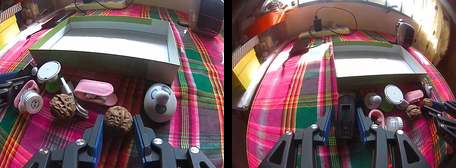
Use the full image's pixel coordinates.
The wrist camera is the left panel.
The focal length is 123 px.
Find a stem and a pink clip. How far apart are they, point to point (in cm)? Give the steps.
Stem: pixel (48, 71), depth ≈ 13.8 cm
Pink clip: pixel (96, 91), depth ≈ 12.7 cm
Gap in the image plane ≈ 6.9 cm
Depth gap = 13.8 − 12.7 = 1.1 cm
Distance = √(gap in the image plane² + depth gap²) = √(6.9² + 1.1²) = 7.0 cm
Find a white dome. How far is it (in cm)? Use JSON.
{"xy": [159, 102], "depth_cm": 11.8}
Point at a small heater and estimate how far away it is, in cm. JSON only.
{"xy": [206, 12], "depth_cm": 21.5}
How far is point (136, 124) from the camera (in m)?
0.102
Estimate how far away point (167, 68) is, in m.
0.140
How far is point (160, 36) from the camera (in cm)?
23.9
